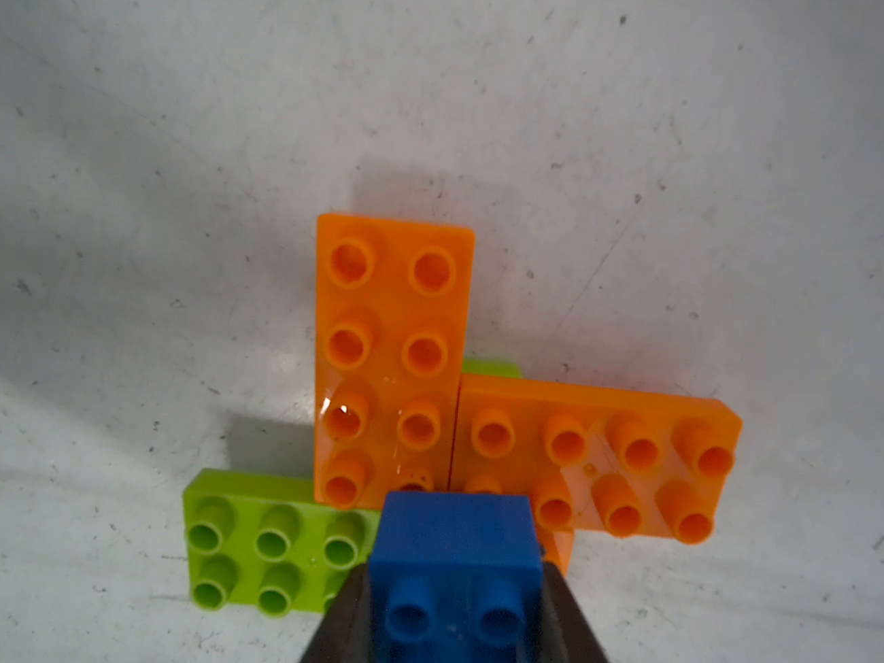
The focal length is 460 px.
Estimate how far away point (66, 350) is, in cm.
11.8
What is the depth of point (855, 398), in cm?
12.1
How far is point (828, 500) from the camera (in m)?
0.130
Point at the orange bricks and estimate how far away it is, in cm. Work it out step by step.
Location: (392, 346)
Edge pixels: (376, 508), (396, 221)
Size in pixels = √((396 - 376)² + (508 - 221)²) = 288 px
True size ≈ 6.1 cm
Distance from the camera = focal length · true size / size in pixels = 460 · 6.1 / 288 = 9.7 cm
